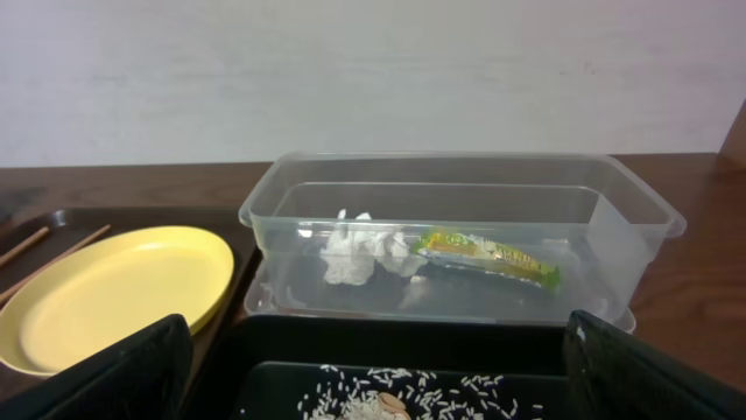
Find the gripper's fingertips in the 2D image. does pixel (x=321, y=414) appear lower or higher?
lower
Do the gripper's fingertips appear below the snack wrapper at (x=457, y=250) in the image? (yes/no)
yes
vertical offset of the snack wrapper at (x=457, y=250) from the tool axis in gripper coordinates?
down 0.073 m
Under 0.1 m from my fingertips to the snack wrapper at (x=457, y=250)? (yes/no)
no
